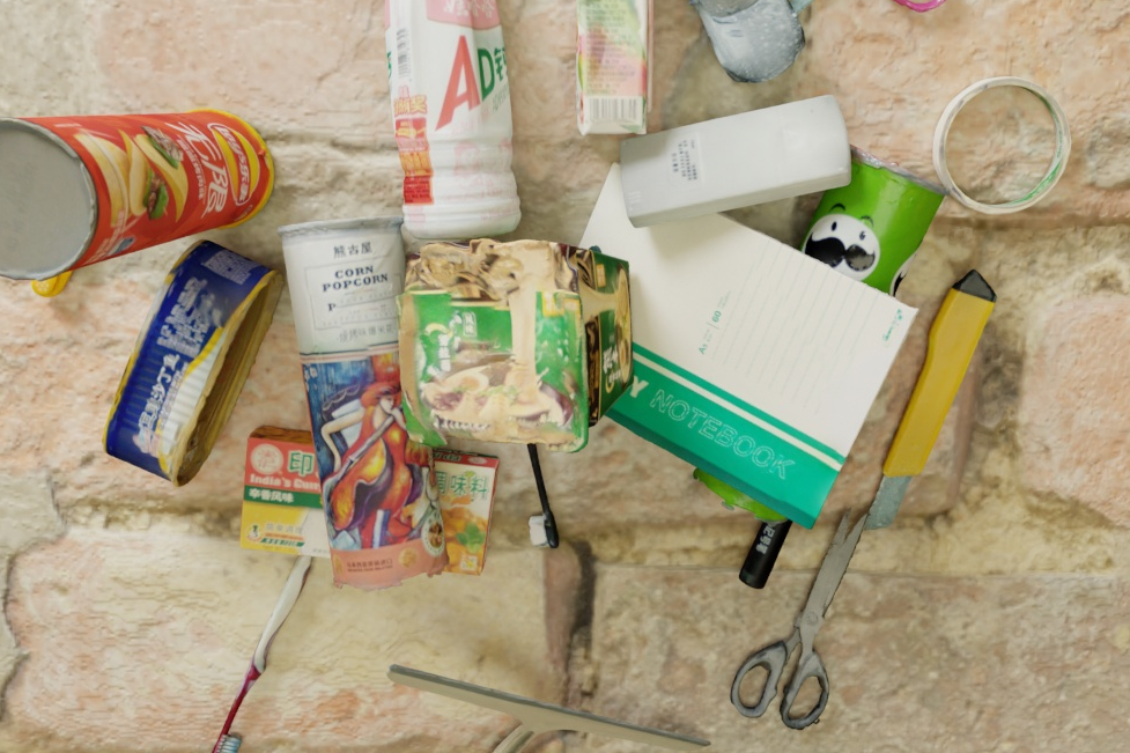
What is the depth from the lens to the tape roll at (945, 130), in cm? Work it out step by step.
Opposite edges: (931, 146), (1070, 146)
Real span parallel to the image plane ≈ 8.8 cm
Apparent span = 1070 - 931 = 139 px
Focal length ≈ 1060 px
Distance = focal length × real span / apparent span = 1060 × 8.8 / 139 = 67.1 cm
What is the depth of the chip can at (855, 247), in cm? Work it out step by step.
Opposite edges: (898, 167), (730, 504)
Real span parallel to the image plane ≈ 23.7 cm
Apparent span = √((898 - 730)² + (504 - 167)²) = 377 px
Distance = focal length × real span / apparent span = 1060 × 23.7 / 377 = 66.6 cm
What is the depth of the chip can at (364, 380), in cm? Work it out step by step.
Opposite edges: (342, 219), (394, 585)
Real span parallel to the image plane ≈ 22.1 cm
Apparent span = √((394 - 342)² + (585 - 219)²) = 370 px
Distance = focal length × real span / apparent span = 1060 × 22.1 / 370 = 63.3 cm
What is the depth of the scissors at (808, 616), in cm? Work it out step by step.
Opposite edges: (848, 511), (793, 729)
Real span parallel to the image plane ≈ 15.8 cm
Apparent span = √((848 - 793)² + (729 - 511)²) = 225 px
Distance = focal length × real span / apparent span = 1060 × 15.8 / 225 = 74.4 cm
